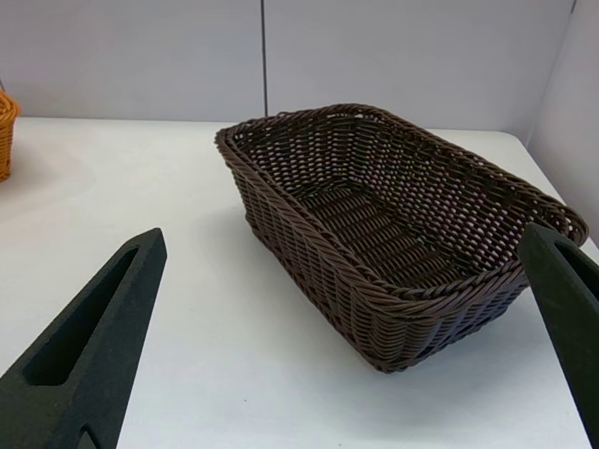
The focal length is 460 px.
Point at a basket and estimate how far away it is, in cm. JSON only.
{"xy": [388, 216], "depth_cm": 47.2}
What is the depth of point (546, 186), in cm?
53.2
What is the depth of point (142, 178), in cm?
54.7
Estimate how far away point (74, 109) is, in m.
0.680
